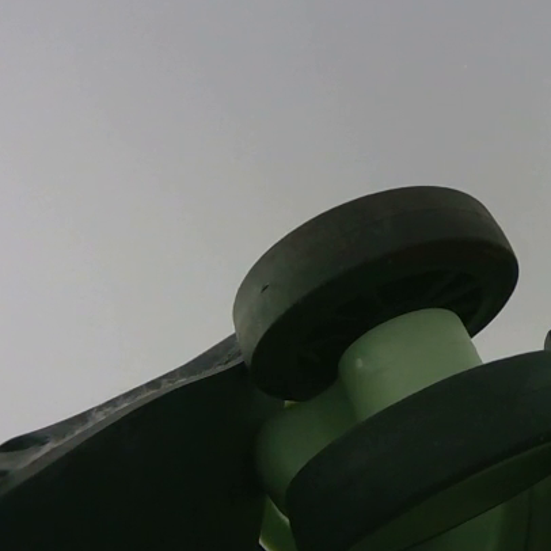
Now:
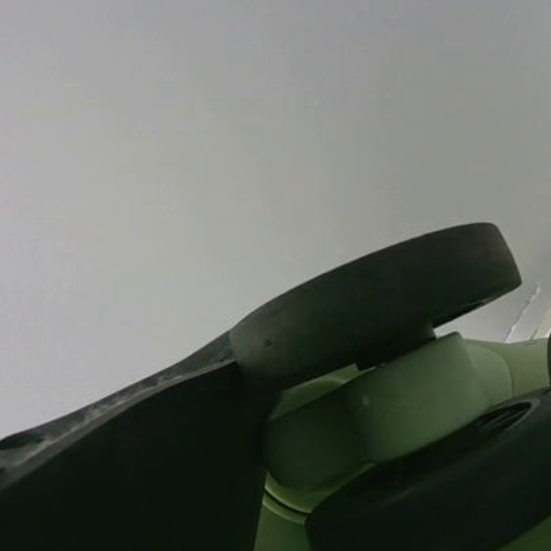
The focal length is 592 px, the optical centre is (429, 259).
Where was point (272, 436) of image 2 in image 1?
on the gripper
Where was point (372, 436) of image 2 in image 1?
moved
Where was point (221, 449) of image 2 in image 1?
on the gripper
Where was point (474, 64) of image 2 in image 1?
[478, 174]
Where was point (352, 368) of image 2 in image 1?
moved
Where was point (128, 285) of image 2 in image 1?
hidden
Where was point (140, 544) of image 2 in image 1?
on the gripper
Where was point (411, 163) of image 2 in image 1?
hidden
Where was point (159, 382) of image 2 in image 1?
on the gripper
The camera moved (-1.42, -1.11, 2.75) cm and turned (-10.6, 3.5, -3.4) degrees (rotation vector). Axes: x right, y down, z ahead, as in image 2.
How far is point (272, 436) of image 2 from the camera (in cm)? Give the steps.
Match in image 1: it moves with the camera, so can't triangulate
Depth by eye ≈ 11.8 cm
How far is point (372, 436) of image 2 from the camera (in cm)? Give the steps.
Match in image 1: it moved, so can't triangulate
Depth by eye ≈ 11.2 cm
